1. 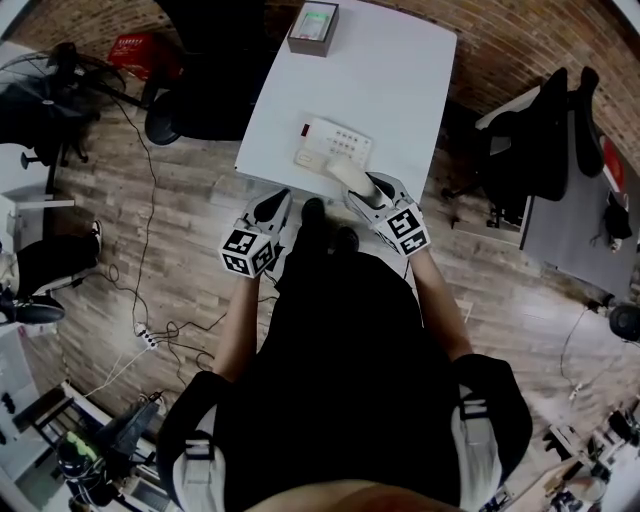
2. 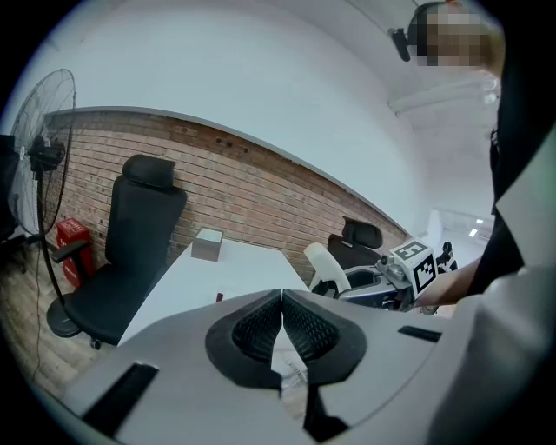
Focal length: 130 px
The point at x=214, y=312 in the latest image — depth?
about 6.9 cm
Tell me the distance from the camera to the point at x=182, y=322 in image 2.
about 5.4 cm
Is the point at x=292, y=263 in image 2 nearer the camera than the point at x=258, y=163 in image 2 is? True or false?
false
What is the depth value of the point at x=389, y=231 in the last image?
about 163.9 cm
